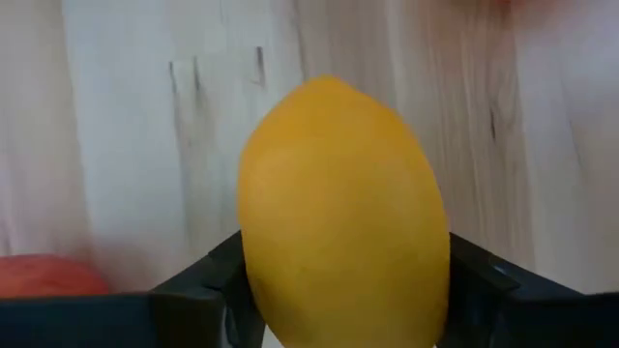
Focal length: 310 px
d(the spot at pixel 498,168, the yellow lemon at pixel 344,213) (centimeters) = 7.8
estimated depth of the spot at pixel 256,146 (centimeters) = 7.4
farthest of the spot at pixel 51,14 and the yellow lemon at pixel 344,213 = spot at pixel 51,14
camera-nearest of the spot at pixel 498,168 and the spot at pixel 361,177 = spot at pixel 361,177
